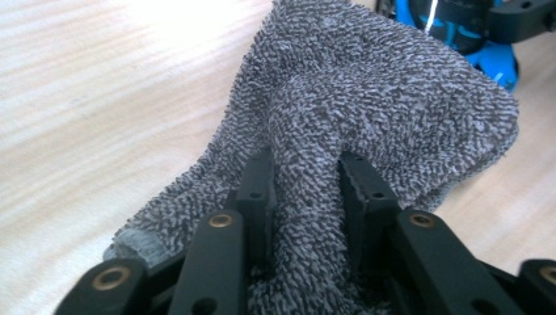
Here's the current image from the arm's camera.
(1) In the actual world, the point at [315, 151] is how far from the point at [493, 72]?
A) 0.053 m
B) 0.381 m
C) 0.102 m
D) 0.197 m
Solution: C
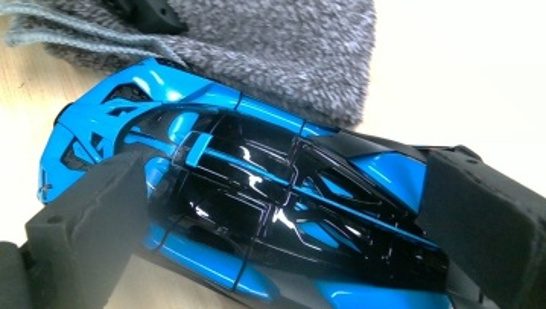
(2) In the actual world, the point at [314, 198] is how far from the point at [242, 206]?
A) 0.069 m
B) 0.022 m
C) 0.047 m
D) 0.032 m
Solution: B
